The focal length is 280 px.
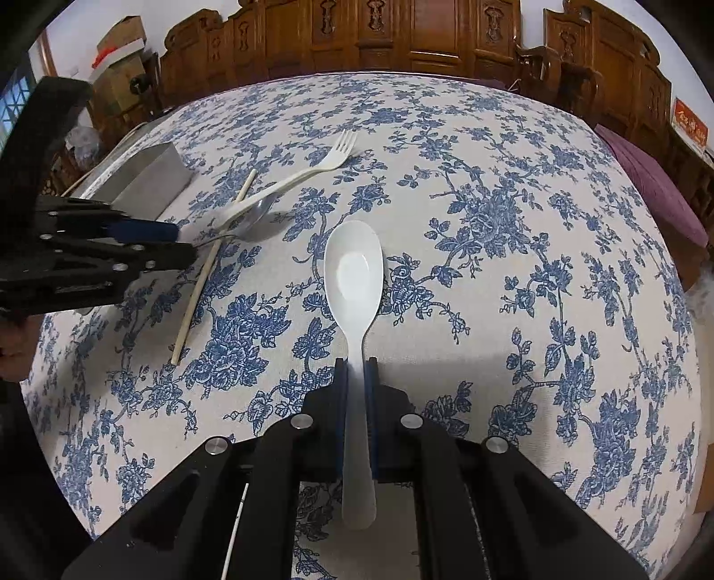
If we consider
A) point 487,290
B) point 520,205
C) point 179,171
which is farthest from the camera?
point 179,171

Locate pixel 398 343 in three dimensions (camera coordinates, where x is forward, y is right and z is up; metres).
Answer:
(0.137, 0.022, -0.022)

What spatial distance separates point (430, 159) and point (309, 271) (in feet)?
0.521

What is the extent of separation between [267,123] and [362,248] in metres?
0.304

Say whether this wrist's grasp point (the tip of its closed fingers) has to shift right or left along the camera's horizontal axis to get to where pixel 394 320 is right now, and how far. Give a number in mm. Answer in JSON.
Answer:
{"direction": "right", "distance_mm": 19}

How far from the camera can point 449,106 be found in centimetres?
30.4

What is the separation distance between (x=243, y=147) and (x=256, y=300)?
0.782ft

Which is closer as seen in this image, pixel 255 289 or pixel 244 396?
pixel 244 396

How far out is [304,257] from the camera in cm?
17.3

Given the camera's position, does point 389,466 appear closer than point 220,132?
Yes

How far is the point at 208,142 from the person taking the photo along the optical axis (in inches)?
12.76

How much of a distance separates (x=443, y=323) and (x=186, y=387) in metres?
0.150

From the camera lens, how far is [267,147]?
268 mm

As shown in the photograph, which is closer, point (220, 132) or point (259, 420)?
point (259, 420)

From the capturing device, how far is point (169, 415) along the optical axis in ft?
0.408

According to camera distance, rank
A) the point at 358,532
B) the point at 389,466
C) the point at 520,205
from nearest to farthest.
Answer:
1. the point at 389,466
2. the point at 358,532
3. the point at 520,205

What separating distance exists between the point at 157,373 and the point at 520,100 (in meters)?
0.648

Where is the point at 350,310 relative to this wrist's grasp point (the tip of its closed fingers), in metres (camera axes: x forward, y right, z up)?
(0.016, -0.004, 0.032)

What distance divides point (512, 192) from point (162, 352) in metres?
0.291

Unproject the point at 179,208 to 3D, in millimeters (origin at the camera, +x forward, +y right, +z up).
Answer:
(231, -182, 96)

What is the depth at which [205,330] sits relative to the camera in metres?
0.152

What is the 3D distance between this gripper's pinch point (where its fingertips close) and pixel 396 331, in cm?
3.1

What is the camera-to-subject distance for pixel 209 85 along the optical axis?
42.26 inches

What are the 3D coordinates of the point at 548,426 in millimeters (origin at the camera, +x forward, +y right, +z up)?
(102, 97, -63)

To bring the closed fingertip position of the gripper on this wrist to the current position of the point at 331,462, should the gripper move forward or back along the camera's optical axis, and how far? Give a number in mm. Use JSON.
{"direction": "back", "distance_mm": 62}

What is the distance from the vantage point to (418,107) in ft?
0.994

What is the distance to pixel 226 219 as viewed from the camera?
0.191 m
